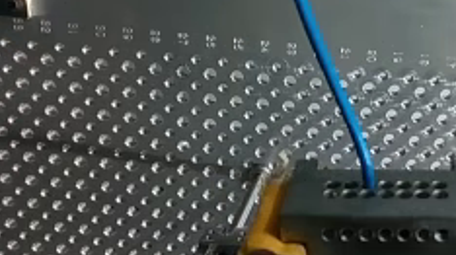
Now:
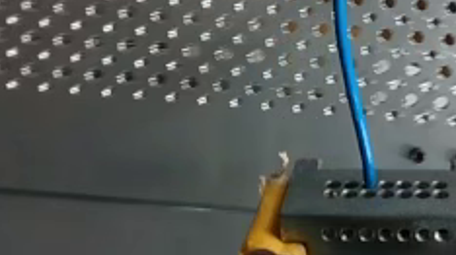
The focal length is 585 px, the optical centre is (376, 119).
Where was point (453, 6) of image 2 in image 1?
out of view
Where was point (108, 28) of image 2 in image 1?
out of view
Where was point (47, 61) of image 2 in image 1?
out of view
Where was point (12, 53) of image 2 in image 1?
out of view
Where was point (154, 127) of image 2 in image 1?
out of view
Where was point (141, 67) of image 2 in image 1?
out of view
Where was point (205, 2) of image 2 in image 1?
out of view
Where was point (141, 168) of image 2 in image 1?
out of view
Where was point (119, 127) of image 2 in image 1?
out of view
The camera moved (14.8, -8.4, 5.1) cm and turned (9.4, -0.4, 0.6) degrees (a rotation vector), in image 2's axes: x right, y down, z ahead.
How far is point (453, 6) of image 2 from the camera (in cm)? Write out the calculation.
Match in image 1: out of view, so can't triangulate
Depth: about 36.6 cm
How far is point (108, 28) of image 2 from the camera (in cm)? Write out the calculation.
Match in image 1: out of view, so can't triangulate
Depth: about 36.7 cm
